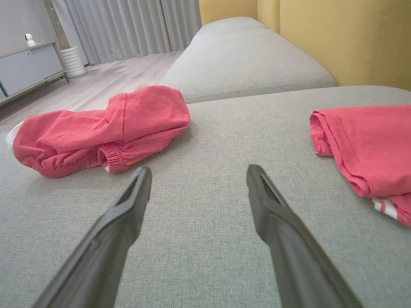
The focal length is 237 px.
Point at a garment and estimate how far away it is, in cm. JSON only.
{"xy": [99, 131], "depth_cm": 29.0}
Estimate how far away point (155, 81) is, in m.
2.261
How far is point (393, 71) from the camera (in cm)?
52.3
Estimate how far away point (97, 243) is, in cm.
6.9
